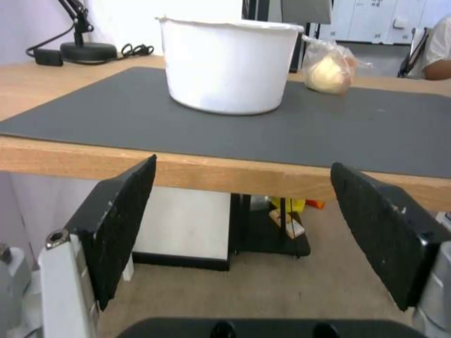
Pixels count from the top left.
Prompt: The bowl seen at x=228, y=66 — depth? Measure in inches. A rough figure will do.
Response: 12 in

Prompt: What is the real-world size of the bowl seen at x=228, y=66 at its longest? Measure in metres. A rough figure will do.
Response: 0.18 m

